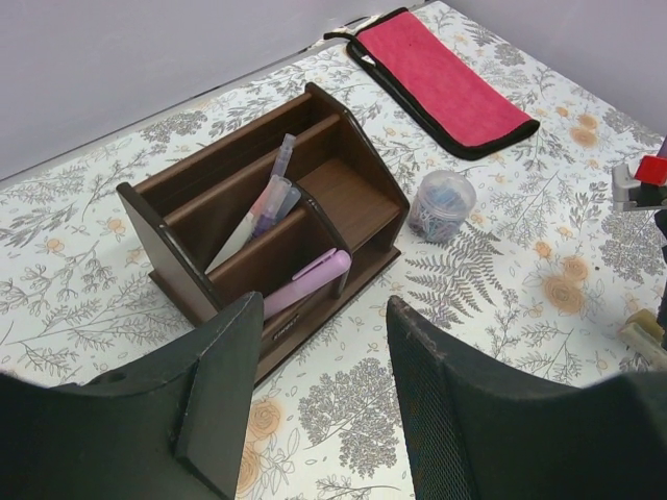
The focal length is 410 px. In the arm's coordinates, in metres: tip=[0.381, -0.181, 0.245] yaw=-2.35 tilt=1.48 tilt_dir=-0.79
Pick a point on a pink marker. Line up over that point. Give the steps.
Pink marker: at (329, 266)
Going straight down, the gripper lands at: (291, 429)
Offset right in the picture ≈ 0.018 m
Offset up in the picture ≈ 0.093 m
Picture right, in the arm's axes = (cos(yaw), sin(yaw)) = (cos(-2.35), sin(-2.35)) = (-0.703, -0.711)
Picture up, in the arm's axes = (-sin(yaw), cos(yaw)) = (0.711, -0.703)
Move = offset right × picture right + offset up × picture up = 0.018 × (-0.703, -0.711) + 0.093 × (0.711, -0.703) = (0.053, -0.078) m
Goal = tip + move = (0.381, -0.181) + (0.053, -0.078) = (0.434, -0.259) m
Distance to move = √(0.053² + (-0.078)²) = 0.094 m
Lined up before the move (within 0.02 m)? 0.094 ≥ 0.02, so no
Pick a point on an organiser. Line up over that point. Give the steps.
Organiser: at (186, 208)
Going straight down, the gripper lands at: (291, 429)
Offset right in the picture ≈ -0.083 m
Offset up in the picture ≈ 0.109 m
Picture right, in the arm's axes = (cos(yaw), sin(yaw)) = (cos(-2.35), sin(-2.35)) = (-0.703, -0.711)
Picture up, in the arm's axes = (-sin(yaw), cos(yaw)) = (0.711, -0.703)
Move = offset right × picture right + offset up × picture up = -0.083 × (-0.703, -0.711) + 0.109 × (0.711, -0.703) = (0.136, -0.018) m
Goal = tip + move = (0.381, -0.181) + (0.136, -0.018) = (0.517, -0.199) m
Distance to move = √(0.136² + (-0.018)²) = 0.137 m
Lined up before the move (within 0.02 m)? 0.137 ≥ 0.02, so no
